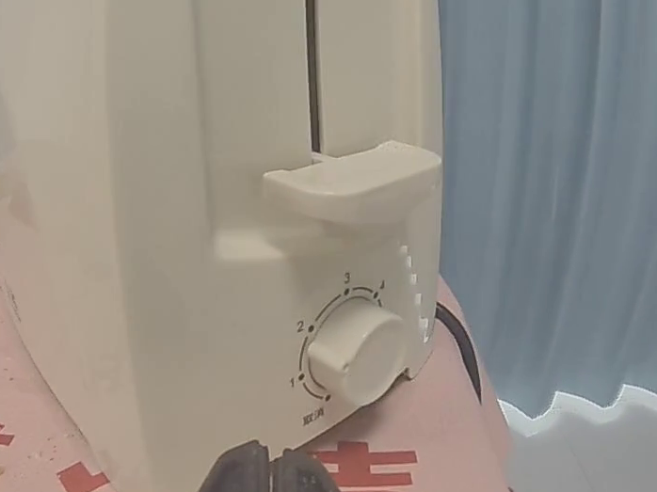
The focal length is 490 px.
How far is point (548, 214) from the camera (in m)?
0.941
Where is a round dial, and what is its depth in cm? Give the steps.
Location: (351, 347)
Edge pixels: (331, 396), (386, 308)
Size in pixels = √((386 - 331)² + (396 - 308)²) = 104 px
True size ≈ 2.7 cm
Depth = focal length · true size / size in pixels = 490 · 2.7 / 104 = 12.7 cm
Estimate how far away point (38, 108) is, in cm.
10.9
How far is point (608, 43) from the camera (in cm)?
79.6
